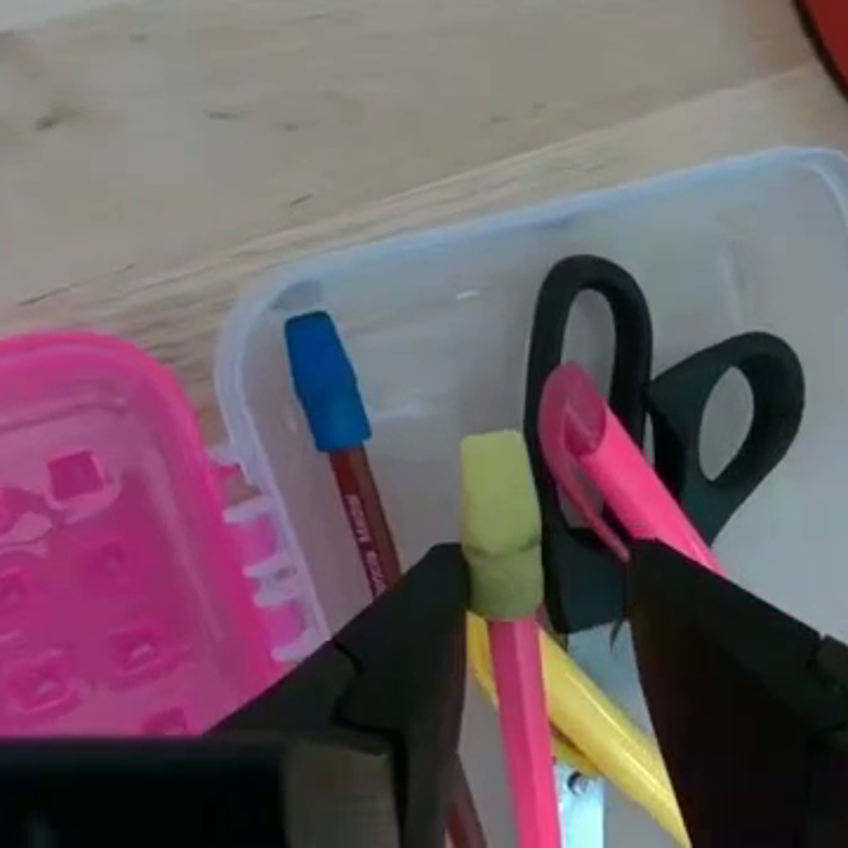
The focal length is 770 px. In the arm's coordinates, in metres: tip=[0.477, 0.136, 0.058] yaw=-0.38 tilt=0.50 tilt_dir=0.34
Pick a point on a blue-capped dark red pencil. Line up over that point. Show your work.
Blue-capped dark red pencil: at (345, 462)
Going straight down, the gripper lands at: (542, 563)
Error right in the picture ≈ -0.018 m
Error up in the picture ≈ 0.012 m
Picture right, in the arm's axes = (cos(yaw), sin(yaw)) = (cos(-0.38), sin(-0.38)) = (0.929, -0.371)
Picture up, in the arm's axes = (-sin(yaw), cos(yaw)) = (0.371, 0.929)
Move = error right * picture right + error up * picture up = -0.018 * (0.929, -0.371) + 0.012 * (0.371, 0.929) = (-0.012, 0.018) m
New position = tip + move = (0.477, 0.136) + (-0.012, 0.018) = (0.465, 0.154) m
Distance to move = sqrt((-0.012)^2 + 0.018^2) = 0.022 m
Lined up already (within 0.02 m)? 0.022 >= 0.02, so no
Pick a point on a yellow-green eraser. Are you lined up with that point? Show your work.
Yellow-green eraser: at (502, 554)
Going straight down, the gripper lands at: (542, 563)
Error right in the picture ≈ -0.007 m
Error up in the picture ≈ 0.002 m
Picture right, in the arm's axes = (cos(yaw), sin(yaw)) = (cos(-0.38), sin(-0.38)) = (0.929, -0.371)
Picture up, in the arm's axes = (-sin(yaw), cos(yaw)) = (0.371, 0.929)
Move = error right * picture right + error up * picture up = -0.007 * (0.929, -0.371) + 0.002 * (0.371, 0.929) = (-0.006, 0.004) m
New position = tip + move = (0.477, 0.136) + (-0.006, 0.004) = (0.471, 0.140) m
Distance to move = sqrt((-0.006)^2 + 0.004^2) = 0.007 m
Lined up (within 0.02 m)? 0.007 < 0.02, so yes
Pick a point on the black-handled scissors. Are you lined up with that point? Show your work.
Black-handled scissors: at (689, 444)
Going straight down, the gripper lands at: (542, 563)
Error right in the picture ≈ 0.056 m
Error up in the picture ≈ 0.015 m
Picture right, in the arm's axes = (cos(yaw), sin(yaw)) = (cos(-0.38), sin(-0.38)) = (0.929, -0.371)
Picture up, in the arm's axes = (-sin(yaw), cos(yaw)) = (0.371, 0.929)
Move = error right * picture right + error up * picture up = 0.056 * (0.929, -0.371) + 0.015 * (0.371, 0.929) = (0.058, -0.007) m
New position = tip + move = (0.477, 0.136) + (0.058, -0.007) = (0.535, 0.129) m
Distance to move = sqrt(0.058^2 + (-0.007)^2) = 0.058 m
Lined up (within 0.02 m)? 0.058 >= 0.02, so no
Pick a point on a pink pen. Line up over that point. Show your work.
Pink pen: at (620, 479)
Going straight down, the gripper lands at: (542, 563)
Error right in the picture ≈ 0.032 m
Error up in the picture ≈ 0.009 m
Picture right, in the arm's axes = (cos(yaw), sin(yaw)) = (cos(-0.38), sin(-0.38)) = (0.929, -0.371)
Picture up, in the arm's axes = (-sin(yaw), cos(yaw)) = (0.371, 0.929)
Move = error right * picture right + error up * picture up = 0.032 * (0.929, -0.371) + 0.009 * (0.371, 0.929) = (0.033, -0.004) m
New position = tip + move = (0.477, 0.136) + (0.033, -0.004) = (0.510, 0.132) m
Distance to move = sqrt(0.033^2 + (-0.004)^2) = 0.033 m
Lined up already (within 0.02 m)? 0.033 >= 0.02, so no
